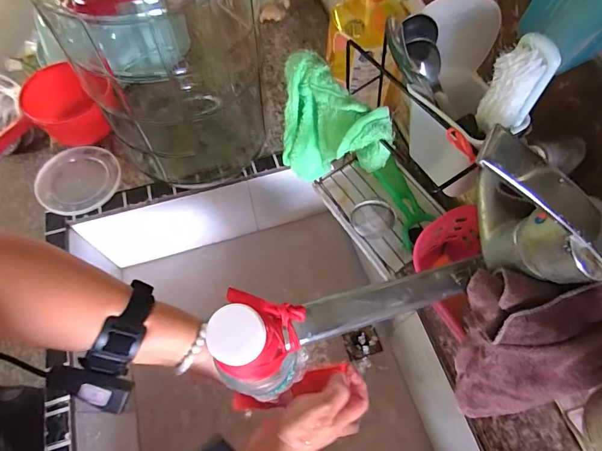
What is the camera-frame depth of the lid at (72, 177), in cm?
63.4
